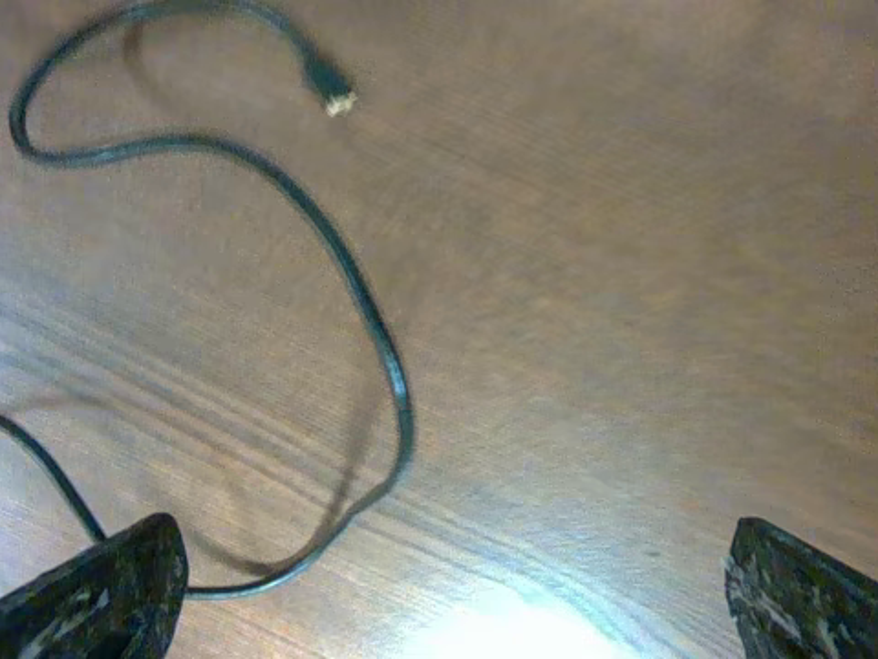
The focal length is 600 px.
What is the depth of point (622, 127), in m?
0.29
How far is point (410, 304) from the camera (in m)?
0.30
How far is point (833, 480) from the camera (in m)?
0.29
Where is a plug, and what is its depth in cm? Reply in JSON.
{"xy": [328, 81], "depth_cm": 29.5}
